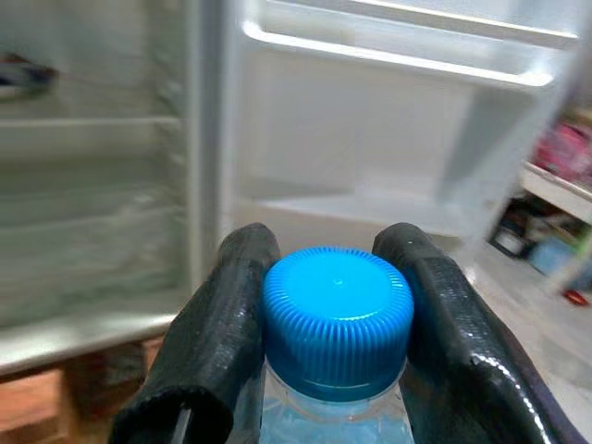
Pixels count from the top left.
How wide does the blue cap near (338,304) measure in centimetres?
2.6
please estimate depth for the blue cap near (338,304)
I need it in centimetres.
6.8
